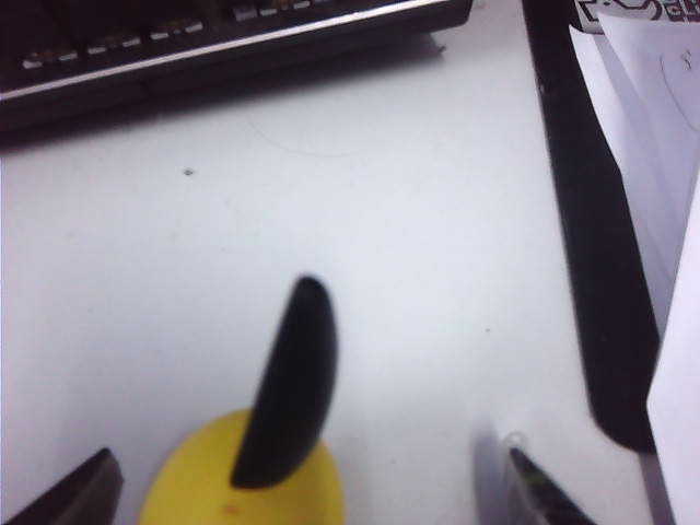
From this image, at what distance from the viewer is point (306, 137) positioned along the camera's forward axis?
0.547 ft

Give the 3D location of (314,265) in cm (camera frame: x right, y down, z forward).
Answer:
(-1.2, 0.1, 13.9)

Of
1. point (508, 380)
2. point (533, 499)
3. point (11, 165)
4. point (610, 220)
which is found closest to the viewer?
point (533, 499)

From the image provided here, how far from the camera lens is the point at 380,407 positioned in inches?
4.56

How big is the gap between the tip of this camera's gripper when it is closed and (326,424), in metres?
0.019

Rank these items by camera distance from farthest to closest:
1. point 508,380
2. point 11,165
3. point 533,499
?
point 11,165 > point 508,380 > point 533,499

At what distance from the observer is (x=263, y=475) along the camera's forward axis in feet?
0.200

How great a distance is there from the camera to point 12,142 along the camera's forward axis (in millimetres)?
171

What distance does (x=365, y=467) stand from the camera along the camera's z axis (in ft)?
0.357

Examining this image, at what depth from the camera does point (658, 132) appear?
0.499 feet

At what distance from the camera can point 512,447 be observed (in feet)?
0.360

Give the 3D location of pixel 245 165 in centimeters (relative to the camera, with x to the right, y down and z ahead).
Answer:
(-3.6, -3.1, 16.1)

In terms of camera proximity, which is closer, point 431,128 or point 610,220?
point 610,220

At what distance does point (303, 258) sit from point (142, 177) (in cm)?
6.3

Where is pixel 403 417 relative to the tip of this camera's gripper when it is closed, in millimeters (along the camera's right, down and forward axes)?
(20, -1, 19)

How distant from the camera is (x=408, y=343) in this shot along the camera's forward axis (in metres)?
0.124

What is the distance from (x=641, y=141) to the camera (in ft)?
0.497

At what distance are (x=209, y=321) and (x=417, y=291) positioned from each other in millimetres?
55

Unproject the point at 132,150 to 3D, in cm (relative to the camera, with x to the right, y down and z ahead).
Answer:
(-7.4, -3.7, 16.6)

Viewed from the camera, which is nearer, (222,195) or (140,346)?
(140,346)

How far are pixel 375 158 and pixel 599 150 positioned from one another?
6.9cm

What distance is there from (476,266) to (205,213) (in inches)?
3.20

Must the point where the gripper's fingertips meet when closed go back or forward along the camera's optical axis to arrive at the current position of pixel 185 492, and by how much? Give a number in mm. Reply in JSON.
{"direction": "back", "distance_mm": 30}

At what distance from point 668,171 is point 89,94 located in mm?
172

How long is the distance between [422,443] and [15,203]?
141 millimetres

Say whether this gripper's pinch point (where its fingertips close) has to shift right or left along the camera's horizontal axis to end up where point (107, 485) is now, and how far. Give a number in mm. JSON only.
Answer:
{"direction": "left", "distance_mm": 37}

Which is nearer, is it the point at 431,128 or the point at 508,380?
the point at 508,380
